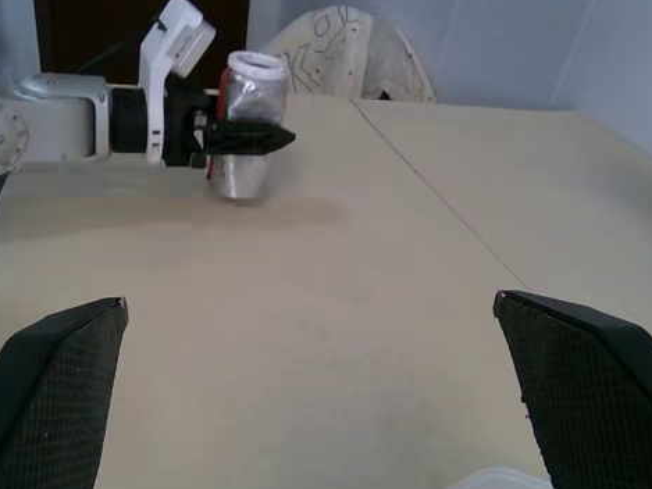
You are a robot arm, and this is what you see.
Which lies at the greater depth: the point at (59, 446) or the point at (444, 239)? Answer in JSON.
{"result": "point at (444, 239)"}
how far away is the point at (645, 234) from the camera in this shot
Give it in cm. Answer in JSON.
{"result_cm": 55.7}
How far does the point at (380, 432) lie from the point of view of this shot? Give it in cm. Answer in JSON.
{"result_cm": 28.6}
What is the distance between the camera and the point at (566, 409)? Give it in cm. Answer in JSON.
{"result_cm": 8.2}
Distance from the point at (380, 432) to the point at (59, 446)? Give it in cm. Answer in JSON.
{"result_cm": 23.9}
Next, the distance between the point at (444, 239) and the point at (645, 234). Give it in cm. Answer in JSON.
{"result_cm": 22.2}
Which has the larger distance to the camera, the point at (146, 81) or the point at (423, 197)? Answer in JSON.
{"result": "point at (423, 197)"}
